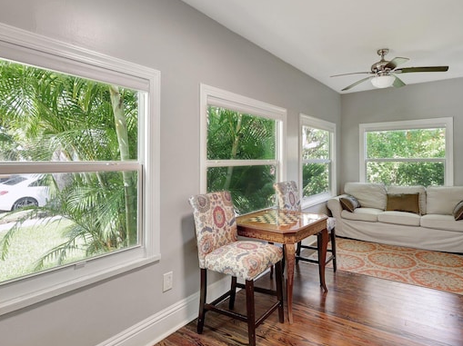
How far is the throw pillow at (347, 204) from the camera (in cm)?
460.4
